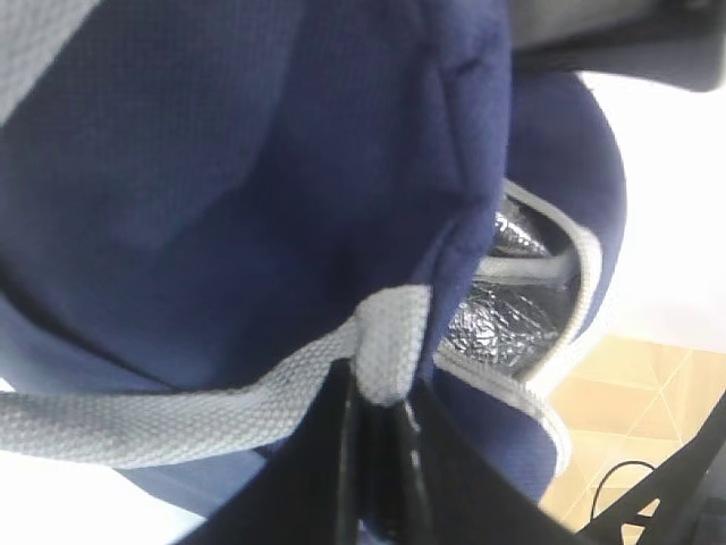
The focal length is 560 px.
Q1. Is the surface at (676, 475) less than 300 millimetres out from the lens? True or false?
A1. false

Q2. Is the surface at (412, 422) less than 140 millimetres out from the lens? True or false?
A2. true

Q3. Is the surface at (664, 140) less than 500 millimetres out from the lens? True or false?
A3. true

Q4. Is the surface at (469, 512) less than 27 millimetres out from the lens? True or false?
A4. false

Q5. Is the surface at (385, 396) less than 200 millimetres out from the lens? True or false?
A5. true

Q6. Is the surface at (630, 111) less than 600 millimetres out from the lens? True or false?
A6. true

